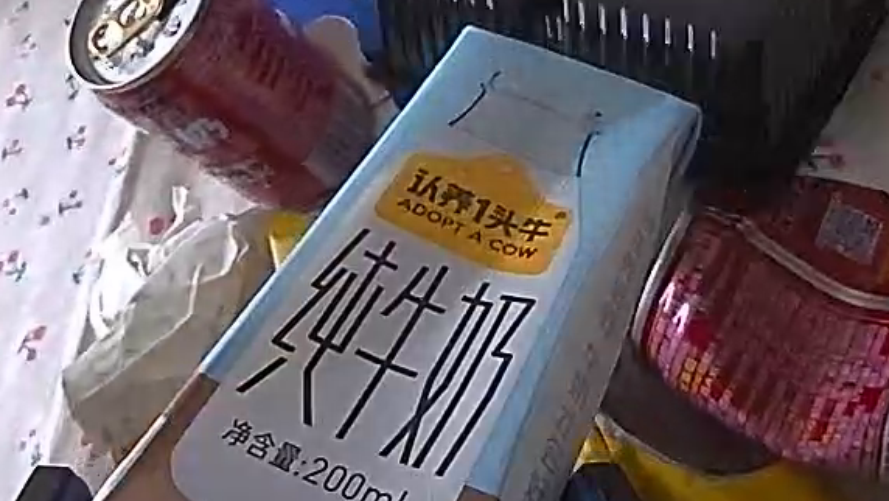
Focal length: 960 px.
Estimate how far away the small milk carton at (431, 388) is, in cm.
11.5
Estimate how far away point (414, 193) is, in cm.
12.7
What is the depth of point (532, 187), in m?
0.13
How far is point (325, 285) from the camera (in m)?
0.12
